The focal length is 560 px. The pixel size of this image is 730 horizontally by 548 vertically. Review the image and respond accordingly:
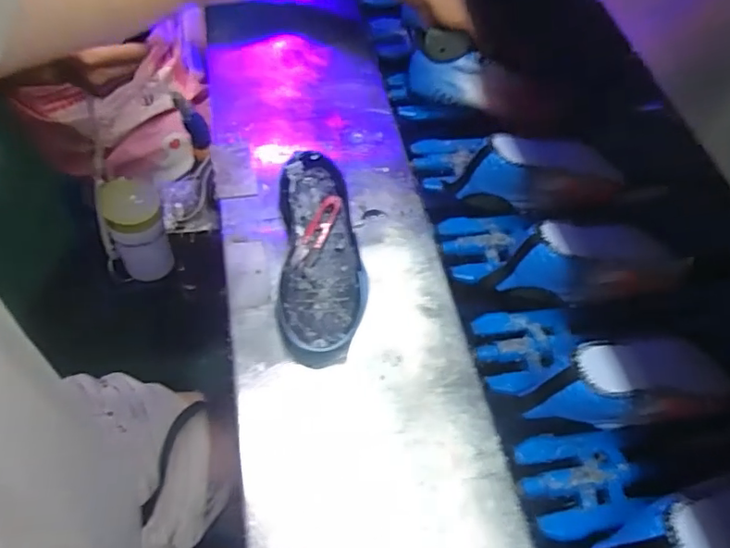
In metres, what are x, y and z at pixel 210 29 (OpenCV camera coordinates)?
(-0.289, -0.457, 1.029)

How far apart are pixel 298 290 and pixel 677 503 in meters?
0.385

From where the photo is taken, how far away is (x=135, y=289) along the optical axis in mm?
1334

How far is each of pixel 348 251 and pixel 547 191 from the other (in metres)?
0.272

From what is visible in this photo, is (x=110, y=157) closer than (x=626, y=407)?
No

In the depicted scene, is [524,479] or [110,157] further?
[110,157]

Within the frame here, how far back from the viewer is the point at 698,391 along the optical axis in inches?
21.86

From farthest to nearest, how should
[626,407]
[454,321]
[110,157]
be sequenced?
[110,157]
[454,321]
[626,407]

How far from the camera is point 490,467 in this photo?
51.5 centimetres

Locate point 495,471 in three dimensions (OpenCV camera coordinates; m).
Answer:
(0.119, 0.181, 0.514)

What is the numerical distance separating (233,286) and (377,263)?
162mm

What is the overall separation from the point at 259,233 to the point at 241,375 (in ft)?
0.571

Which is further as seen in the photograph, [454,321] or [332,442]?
[454,321]

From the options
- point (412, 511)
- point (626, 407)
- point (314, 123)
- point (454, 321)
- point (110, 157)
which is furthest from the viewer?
point (110, 157)

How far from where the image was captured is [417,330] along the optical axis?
1.917 feet

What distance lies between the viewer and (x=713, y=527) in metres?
0.464

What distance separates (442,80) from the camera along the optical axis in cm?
79.2

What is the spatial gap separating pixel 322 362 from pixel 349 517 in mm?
146

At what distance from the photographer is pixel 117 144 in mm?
870

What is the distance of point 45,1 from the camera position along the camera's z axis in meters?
0.295

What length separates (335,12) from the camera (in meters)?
0.895

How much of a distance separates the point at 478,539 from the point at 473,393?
13.3cm

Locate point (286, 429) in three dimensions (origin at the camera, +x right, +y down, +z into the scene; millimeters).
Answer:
(-74, 146, 523)
